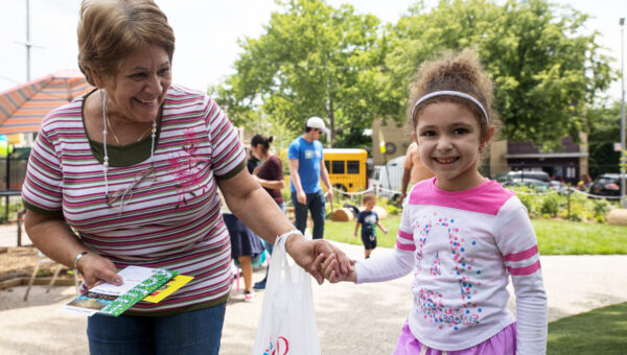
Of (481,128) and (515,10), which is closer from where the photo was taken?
(481,128)

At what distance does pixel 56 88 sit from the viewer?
290 inches

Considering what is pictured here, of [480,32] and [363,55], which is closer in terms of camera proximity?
[480,32]

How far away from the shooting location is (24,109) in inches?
301

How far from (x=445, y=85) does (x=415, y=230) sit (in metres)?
0.58

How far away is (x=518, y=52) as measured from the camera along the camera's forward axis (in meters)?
23.3

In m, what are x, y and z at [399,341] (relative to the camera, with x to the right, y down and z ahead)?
(0.34, 0.66, 1.86)

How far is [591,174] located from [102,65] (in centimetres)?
3579

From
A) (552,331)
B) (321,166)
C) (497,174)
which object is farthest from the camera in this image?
(497,174)

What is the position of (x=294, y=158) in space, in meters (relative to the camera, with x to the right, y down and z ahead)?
(-0.28, -0.28, 6.73)

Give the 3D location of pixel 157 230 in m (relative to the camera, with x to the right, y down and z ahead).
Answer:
(-0.54, 0.18, 1.60)

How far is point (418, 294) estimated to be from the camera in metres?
1.79

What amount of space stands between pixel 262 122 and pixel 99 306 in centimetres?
3324

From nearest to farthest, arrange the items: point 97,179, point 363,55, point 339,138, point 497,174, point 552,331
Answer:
point 97,179 < point 552,331 < point 497,174 < point 363,55 < point 339,138

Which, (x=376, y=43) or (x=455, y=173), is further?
(x=376, y=43)

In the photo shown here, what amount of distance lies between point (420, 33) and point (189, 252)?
90.4ft

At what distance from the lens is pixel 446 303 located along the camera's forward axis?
5.47 ft

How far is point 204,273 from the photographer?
171cm

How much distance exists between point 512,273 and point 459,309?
0.22 metres

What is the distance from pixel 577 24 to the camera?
22562 millimetres

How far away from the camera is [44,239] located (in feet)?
5.55

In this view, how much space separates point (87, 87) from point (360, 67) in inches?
988

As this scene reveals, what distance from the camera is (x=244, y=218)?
188cm
